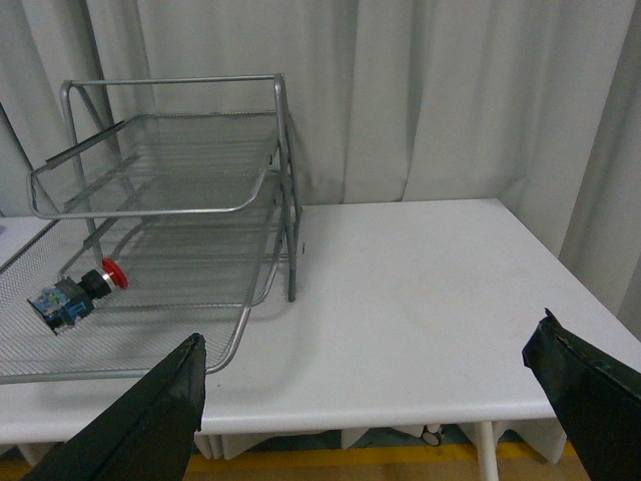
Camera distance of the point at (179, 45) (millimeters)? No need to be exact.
I'd say 589 millimetres.
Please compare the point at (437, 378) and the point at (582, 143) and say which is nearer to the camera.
The point at (437, 378) is the nearer one.
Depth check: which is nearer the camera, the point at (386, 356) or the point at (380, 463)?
Pretty sure it's the point at (386, 356).
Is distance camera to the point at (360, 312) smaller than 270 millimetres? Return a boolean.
false
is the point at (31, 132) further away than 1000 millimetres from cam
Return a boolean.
false
